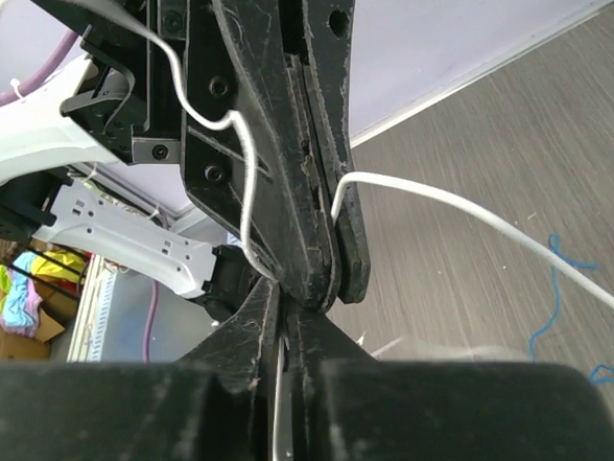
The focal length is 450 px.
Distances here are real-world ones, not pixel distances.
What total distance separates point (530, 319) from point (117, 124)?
42.4 cm

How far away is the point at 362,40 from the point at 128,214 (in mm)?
424

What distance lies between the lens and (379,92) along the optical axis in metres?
0.755

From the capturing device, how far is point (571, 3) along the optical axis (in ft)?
2.147

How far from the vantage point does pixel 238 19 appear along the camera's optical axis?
0.393 feet

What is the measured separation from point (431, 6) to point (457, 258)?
36.4cm

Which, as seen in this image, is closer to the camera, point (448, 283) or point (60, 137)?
point (60, 137)

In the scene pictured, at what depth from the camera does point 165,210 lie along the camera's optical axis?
94.2 centimetres

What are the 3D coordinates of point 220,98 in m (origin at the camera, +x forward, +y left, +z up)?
(0.148, 0.029, 0.043)

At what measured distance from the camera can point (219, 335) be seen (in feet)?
0.306

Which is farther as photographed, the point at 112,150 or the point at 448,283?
the point at 448,283

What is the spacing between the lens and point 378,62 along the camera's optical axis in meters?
0.709

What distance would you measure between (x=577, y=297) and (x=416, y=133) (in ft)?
1.072

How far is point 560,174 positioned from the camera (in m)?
0.519

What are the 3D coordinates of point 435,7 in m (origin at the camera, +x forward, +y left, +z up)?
(0.645, -0.182, 0.316)

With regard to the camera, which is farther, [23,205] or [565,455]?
[23,205]

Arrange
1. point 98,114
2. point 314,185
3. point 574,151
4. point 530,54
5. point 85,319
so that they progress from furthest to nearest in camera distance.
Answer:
point 85,319, point 530,54, point 574,151, point 98,114, point 314,185

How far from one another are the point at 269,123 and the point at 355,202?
0.099ft

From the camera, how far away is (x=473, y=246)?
53.8 centimetres

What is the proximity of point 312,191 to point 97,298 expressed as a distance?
101.6 cm

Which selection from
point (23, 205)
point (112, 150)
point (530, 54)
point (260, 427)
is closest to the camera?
point (260, 427)

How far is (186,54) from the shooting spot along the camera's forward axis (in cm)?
14.0

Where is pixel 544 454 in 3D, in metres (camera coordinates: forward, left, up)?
(0.031, -0.016, -0.015)
